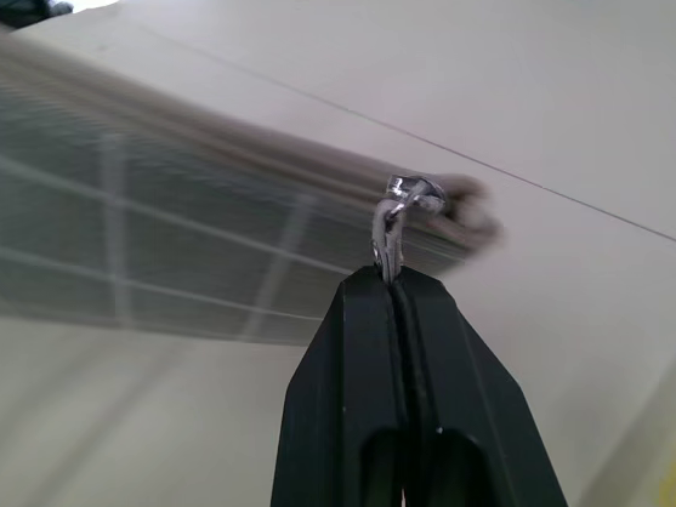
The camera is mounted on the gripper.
Operator: How far does the camera sit from the point at (255, 191)? I need it in cm. A rough figure will do.
Robot: 10 centimeters.
Operator: How far back from the lens is the point at (636, 459)? I need it in cm. A rough figure will do.
Robot: 16 centimeters.
Operator: What is the Euclidean distance between the point at (254, 199) and the point at (636, 459)? I need it in cm. A rough figure will do.
Robot: 16 centimeters.
Operator: I'm checking: the point at (0, 454) further than 8 centimeters from the camera?
Robot: Yes.
